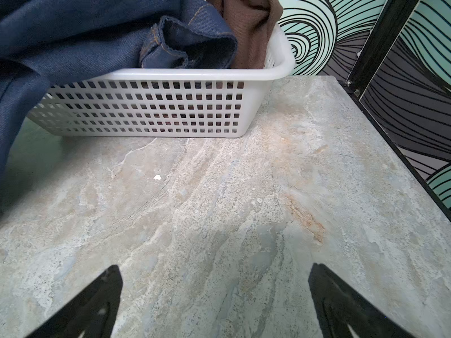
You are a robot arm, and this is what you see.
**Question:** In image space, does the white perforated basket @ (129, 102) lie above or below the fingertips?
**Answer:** The white perforated basket @ (129, 102) appears above the fingertips in the image.

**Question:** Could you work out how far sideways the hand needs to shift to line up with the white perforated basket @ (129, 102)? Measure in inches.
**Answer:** Roughly 3.5 in left.

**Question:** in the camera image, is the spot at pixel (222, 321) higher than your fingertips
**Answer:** No.

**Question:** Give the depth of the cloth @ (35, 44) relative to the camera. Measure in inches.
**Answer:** I'd estimate 5.6 in.

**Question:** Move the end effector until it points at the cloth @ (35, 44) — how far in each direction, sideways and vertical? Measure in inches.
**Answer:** You'd go 5.3 in left and 4.0 in up.

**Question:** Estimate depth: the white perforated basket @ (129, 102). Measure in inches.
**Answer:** 8.2 in or so.

